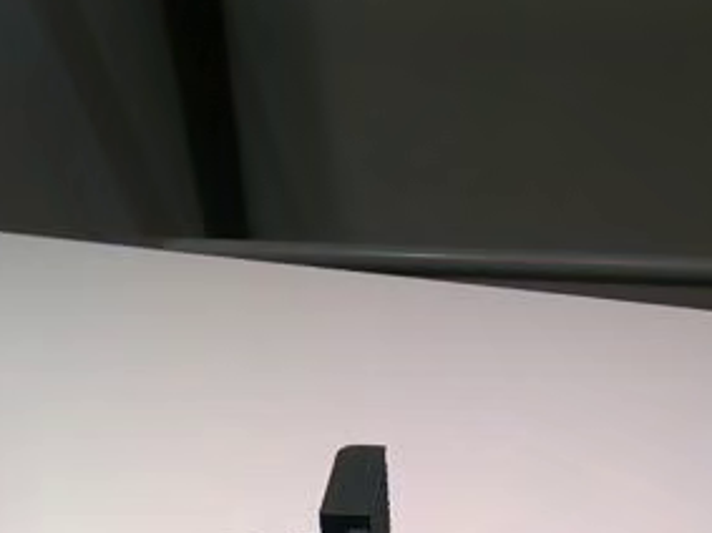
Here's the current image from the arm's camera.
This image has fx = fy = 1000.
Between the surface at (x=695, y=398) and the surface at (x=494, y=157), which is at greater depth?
the surface at (x=494, y=157)
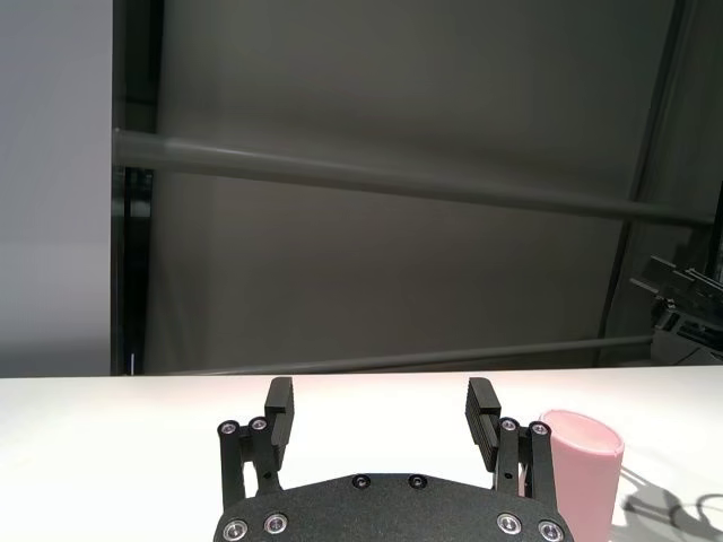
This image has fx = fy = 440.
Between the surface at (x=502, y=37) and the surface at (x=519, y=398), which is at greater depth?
the surface at (x=502, y=37)
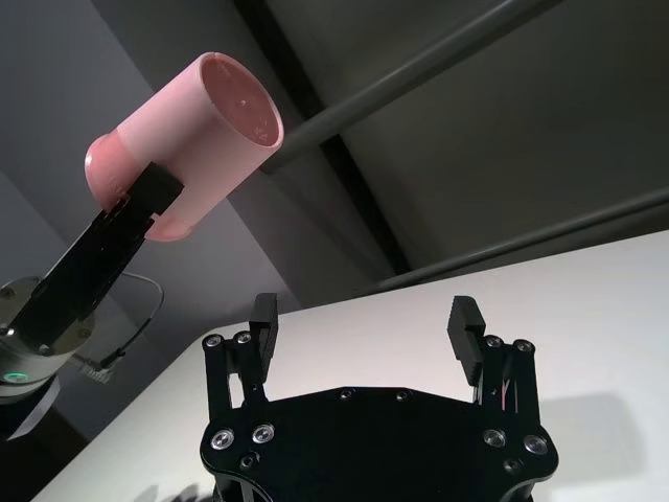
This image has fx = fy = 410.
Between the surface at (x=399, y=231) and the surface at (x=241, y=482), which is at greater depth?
the surface at (x=399, y=231)
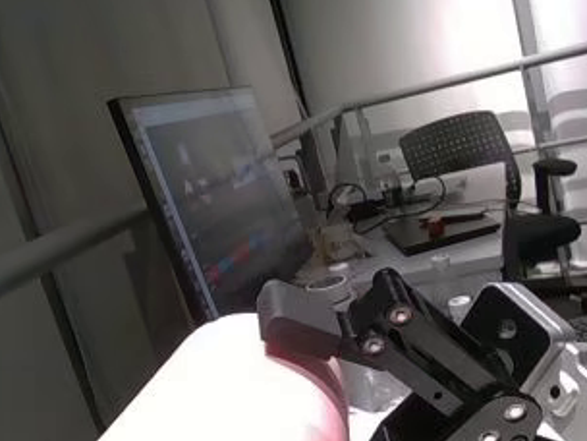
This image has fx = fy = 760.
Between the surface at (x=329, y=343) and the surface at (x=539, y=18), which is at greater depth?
the surface at (x=539, y=18)
